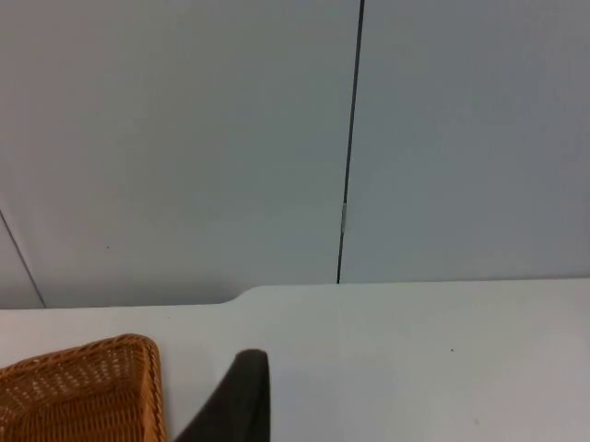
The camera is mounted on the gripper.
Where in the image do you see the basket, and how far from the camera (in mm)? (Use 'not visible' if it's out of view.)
(82, 391), 614 mm

